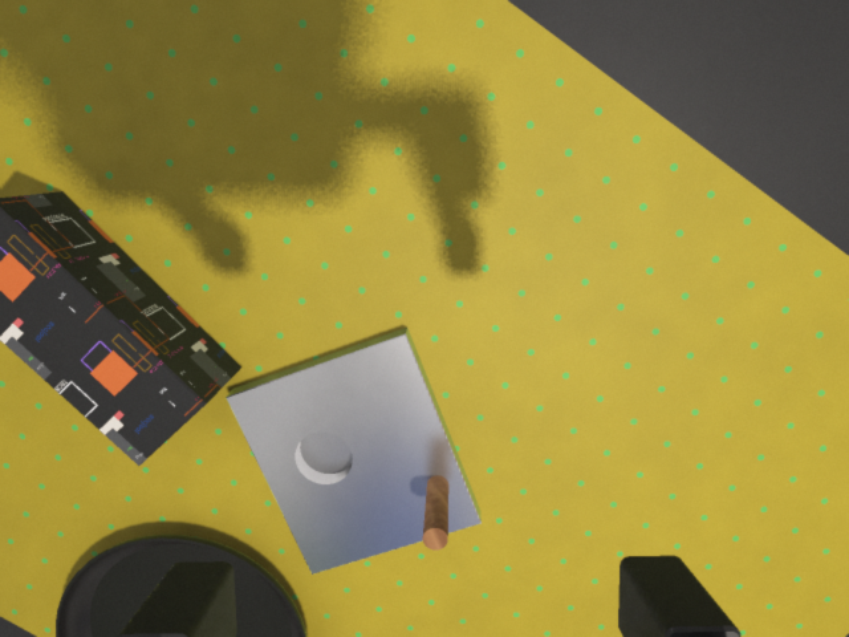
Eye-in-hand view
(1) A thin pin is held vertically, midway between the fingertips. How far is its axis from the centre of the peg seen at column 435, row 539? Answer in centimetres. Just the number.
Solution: 8.3
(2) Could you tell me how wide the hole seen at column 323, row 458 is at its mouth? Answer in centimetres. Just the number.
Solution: 2.8
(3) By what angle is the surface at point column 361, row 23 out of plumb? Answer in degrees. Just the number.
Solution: 90
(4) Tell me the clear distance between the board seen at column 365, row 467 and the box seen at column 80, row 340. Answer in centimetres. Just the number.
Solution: 0.5
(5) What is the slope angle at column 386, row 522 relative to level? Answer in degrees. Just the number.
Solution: 0
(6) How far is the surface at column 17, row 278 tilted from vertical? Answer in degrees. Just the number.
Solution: 90
